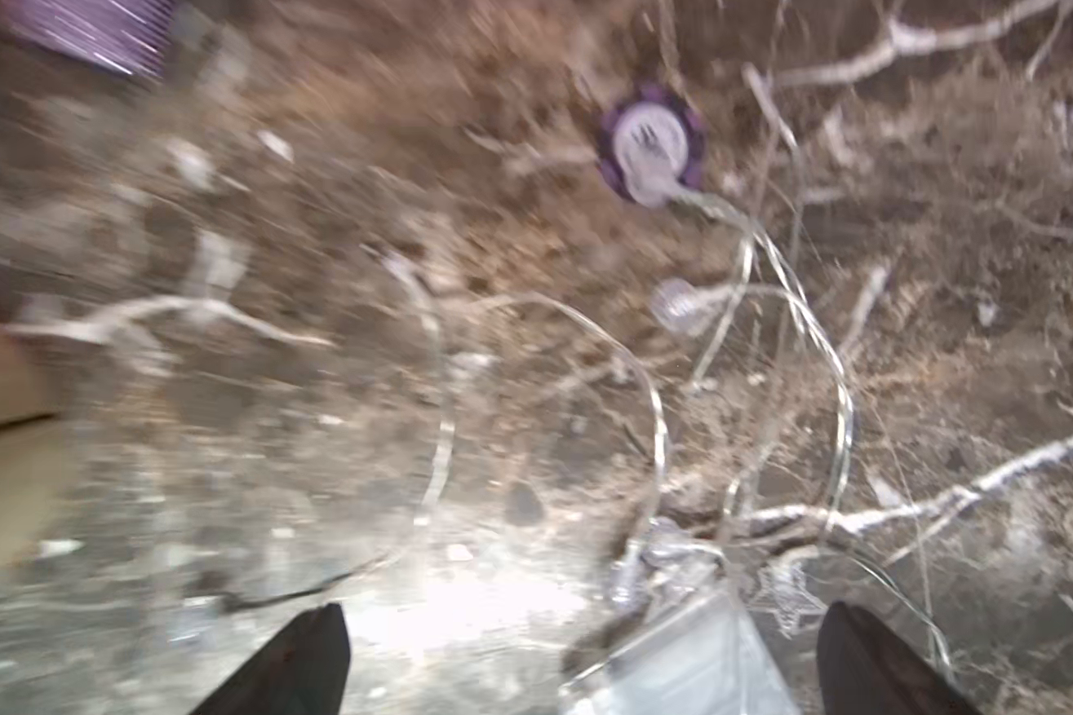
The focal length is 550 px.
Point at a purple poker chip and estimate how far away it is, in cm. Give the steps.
Pixel: (651, 130)
Endpoints: (612, 188), (694, 111)
Size in pixels = √((694 - 612)² + (188 - 111)²) = 112 px
Real size ≈ 4.1 cm
Depth = focal length · real size / size in pixels = 550 · 4.1 / 112 = 20.1 cm
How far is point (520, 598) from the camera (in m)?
0.22
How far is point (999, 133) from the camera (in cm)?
21.2
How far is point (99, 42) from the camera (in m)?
0.17
